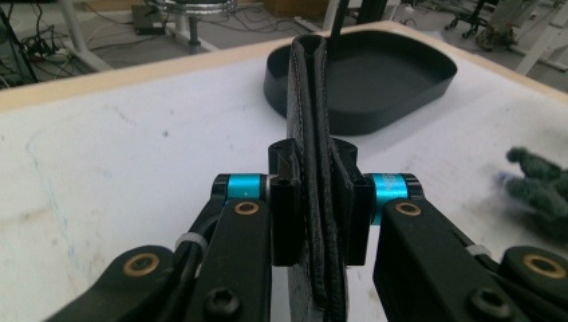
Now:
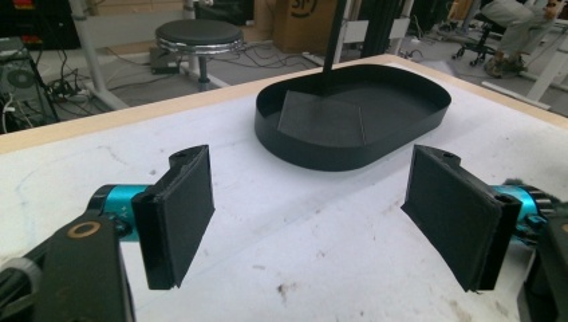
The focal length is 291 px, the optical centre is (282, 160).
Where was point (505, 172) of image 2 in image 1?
[506, 141]
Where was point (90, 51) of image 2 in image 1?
[68, 7]
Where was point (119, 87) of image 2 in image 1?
[101, 48]
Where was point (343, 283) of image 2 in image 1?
hidden
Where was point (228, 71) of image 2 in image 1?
[217, 34]
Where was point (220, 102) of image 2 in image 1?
[225, 64]
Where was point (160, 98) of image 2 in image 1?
[146, 61]
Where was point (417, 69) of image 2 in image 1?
[420, 37]
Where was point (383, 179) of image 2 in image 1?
[393, 145]
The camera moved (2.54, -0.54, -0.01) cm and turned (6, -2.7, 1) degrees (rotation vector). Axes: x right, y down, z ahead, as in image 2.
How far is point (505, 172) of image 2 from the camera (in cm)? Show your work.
In image 1: (506, 141)
Lens distortion: small
Without the rotation = (506, 141) rotated by (-6, 2.7, -1) degrees = (528, 167)
Parallax in x = 528 - 505 = 23 px
Pixels from centre = 528 - 282 = 246 px
Depth = (focal length · move right - pixels from centre · move ahead) / parallax = (291 · 2.54 - 246 · (-0.01)) / 23 = (739.14 - (-2.46)) / 23 = 741.6 / 23 = 32.2 cm
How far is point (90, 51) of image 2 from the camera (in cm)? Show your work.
In image 1: (68, 7)
Lens distortion: small
Without the rotation = (68, 7) rotated by (-6, 2.7, -1) degrees = (95, 51)
Parallax in x = 95 - 90 = 5 px, too small to triangulate
Estimated depth ≈ 142.0 cm
